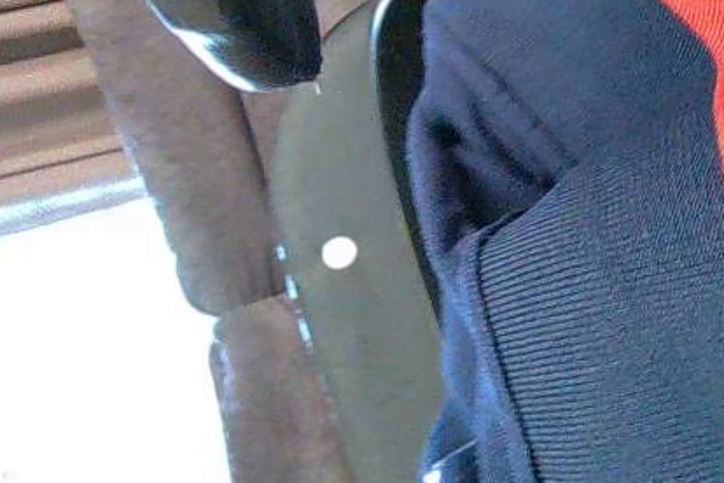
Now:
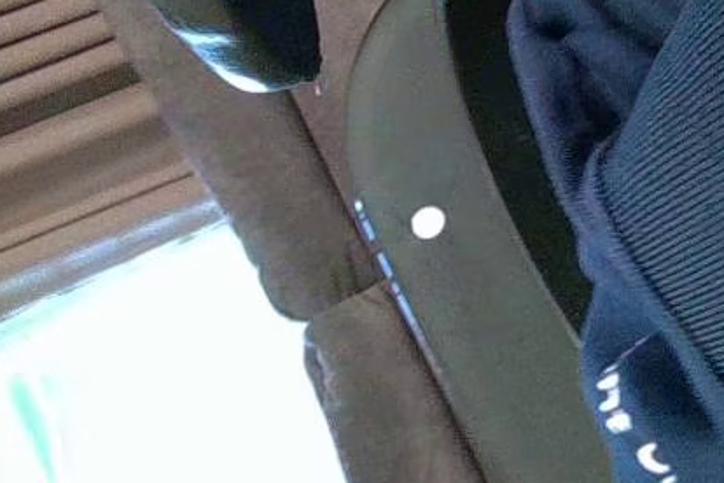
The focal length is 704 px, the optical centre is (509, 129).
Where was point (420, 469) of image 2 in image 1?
[307, 482]
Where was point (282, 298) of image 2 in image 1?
[195, 289]
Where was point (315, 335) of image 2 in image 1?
[223, 332]
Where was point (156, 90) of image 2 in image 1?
[99, 58]
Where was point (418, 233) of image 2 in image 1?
[328, 262]
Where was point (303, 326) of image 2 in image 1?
[212, 321]
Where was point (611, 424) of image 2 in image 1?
out of view
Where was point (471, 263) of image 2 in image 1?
[374, 299]
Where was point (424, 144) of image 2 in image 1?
[345, 177]
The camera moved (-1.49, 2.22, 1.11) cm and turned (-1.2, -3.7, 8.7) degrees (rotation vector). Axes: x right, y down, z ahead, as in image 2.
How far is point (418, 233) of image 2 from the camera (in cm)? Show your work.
In image 1: (328, 262)
Lens distortion: small
With the camera's turn undone = (328, 262) rotated by (1.2, 3.7, -8.7) degrees = (397, 267)
Shift in y = 267 - 233 = 34 px
Pixels from centre = 267 - 129 = 138 px
Depth = (focal length * move down - pixels from centre * move ahead) / shift = (704 * 2.22 - 138 * 1.11) / 34 = (1562.88 - 153.18) / 34 = 1409.7 / 34 = 41.5 cm
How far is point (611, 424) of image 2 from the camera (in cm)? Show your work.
In image 1: out of view, so can't triangulate
Depth ~ 13.7 cm
